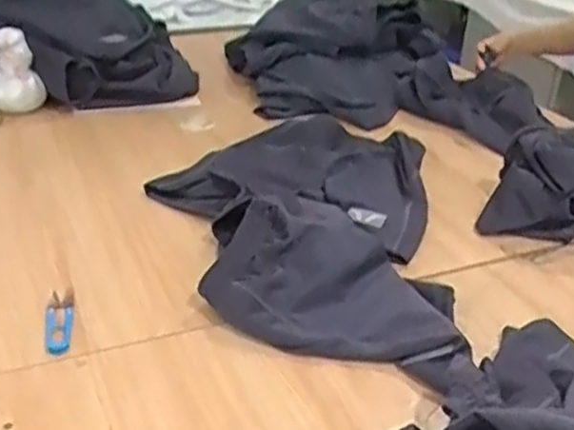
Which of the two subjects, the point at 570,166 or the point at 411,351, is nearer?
the point at 411,351

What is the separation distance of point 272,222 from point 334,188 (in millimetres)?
204

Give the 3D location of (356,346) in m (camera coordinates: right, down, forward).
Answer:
(0.074, 0.141, 0.775)

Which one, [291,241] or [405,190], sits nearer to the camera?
[291,241]

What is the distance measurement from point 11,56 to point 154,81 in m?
0.261

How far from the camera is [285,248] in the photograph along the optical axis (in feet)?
2.797

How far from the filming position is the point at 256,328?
797 millimetres

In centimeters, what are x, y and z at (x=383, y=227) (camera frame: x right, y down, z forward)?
(13.0, 1.7, 98.7)

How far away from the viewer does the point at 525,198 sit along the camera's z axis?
39.38 inches

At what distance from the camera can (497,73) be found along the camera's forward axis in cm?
135.5

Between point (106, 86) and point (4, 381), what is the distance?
0.714m

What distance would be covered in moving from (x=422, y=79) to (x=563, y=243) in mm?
461

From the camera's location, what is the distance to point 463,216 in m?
1.049

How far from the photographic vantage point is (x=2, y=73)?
1257 millimetres

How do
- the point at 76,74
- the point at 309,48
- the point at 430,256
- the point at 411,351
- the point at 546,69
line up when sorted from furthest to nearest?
1. the point at 546,69
2. the point at 309,48
3. the point at 76,74
4. the point at 430,256
5. the point at 411,351

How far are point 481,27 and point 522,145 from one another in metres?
1.731

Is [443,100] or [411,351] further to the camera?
[443,100]

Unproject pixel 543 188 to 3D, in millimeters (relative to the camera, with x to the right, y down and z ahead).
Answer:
(344, -35, 987)

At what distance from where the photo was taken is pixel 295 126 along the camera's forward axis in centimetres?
127.9

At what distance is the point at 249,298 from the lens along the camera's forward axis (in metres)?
0.811

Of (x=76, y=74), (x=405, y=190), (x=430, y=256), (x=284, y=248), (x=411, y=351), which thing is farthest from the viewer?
(x=76, y=74)

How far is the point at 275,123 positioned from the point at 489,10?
135.5 cm

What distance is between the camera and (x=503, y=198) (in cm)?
103.0
